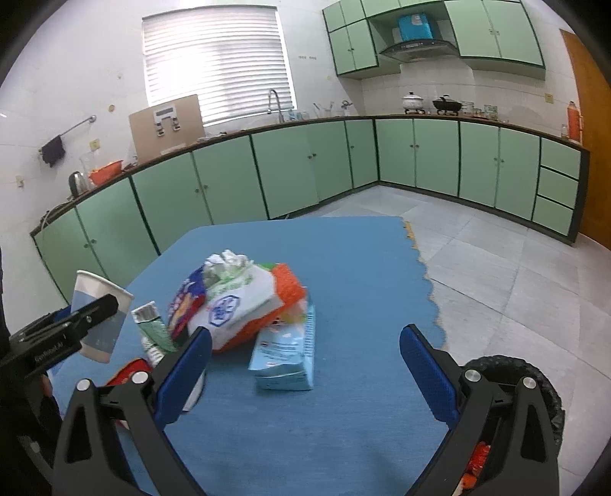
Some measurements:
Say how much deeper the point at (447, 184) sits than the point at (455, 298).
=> Approx. 0.87 meters
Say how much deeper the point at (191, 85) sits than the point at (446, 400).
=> Approx. 1.38 meters
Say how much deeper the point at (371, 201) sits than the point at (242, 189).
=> Approx. 0.45 meters
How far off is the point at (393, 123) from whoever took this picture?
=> Approx. 1.89 meters
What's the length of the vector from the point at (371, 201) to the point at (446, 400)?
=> Approx. 2.15 meters
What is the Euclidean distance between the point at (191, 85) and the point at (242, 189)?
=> Approx. 1.17 meters
